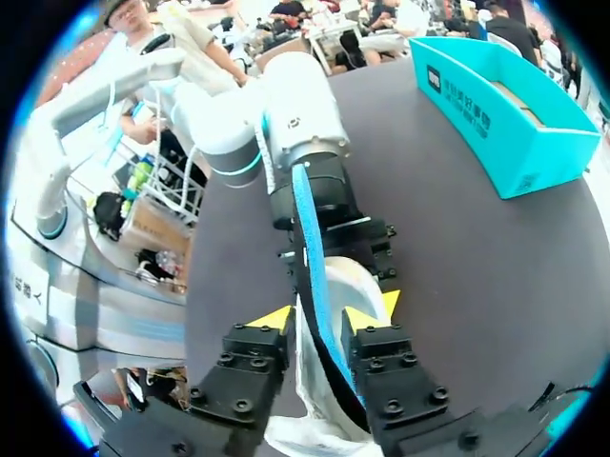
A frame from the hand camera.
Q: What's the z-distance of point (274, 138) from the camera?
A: 20.9 cm
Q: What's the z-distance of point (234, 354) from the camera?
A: 6.8 cm
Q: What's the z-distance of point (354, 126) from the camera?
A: 37.4 cm
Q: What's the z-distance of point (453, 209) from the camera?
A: 23.5 cm
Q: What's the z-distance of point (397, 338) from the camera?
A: 7.3 cm
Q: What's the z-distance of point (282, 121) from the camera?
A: 19.8 cm
